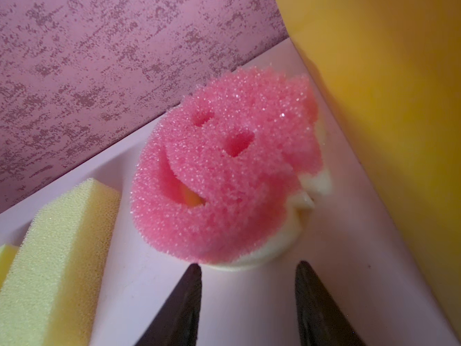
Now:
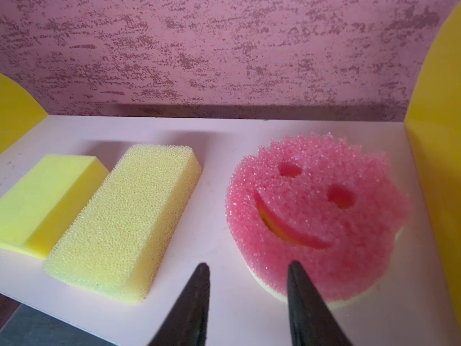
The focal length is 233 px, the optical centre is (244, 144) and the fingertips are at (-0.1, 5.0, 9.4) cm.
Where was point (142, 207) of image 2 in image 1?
[49, 267]
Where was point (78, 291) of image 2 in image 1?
out of view
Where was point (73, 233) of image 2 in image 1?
out of view
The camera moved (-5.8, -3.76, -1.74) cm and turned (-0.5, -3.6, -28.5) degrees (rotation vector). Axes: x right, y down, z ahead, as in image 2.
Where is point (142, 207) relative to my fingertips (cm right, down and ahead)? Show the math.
In image 1: (49, 267)
Lens distortion: small
Corrected for the turn = (49, 267) rotated by (0.5, 3.6, 28.5) degrees = (41, 160)
Shift in x = 41 - 142 = -101 px
Pixels from centre = 41 - 244 = -203 px
Depth = (focal length × move right - pixels from centre × move ahead) / shift = (233 × (-5.8) - (-203) × (-1.74)) / (-101) = (-1351.4 - 353.22) / (-101) = -1704.62 / (-101) = 16.9 cm
Right of the camera ≈ -7.4 cm
Down from the camera ≈ 4.3 cm
Offset = (right, down, depth) - fingertips = (-7.4, 4.3, 16.9) - (-0.1, 5.0, 9.4) = (-7.3, -0.7, 7.5) cm
Between the fingers? no
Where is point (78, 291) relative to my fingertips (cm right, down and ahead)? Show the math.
In image 1: out of view, so can't triangulate
Depth by eye ≈ 16.7 cm
Right of the camera ≈ -11.9 cm
Down from the camera ≈ 9.9 cm
Offset = (right, down, depth) - fingertips = (-11.9, 9.9, 16.7) - (-0.1, 5.0, 9.4) = (-11.8, 4.9, 7.3) cm
Between the fingers? no
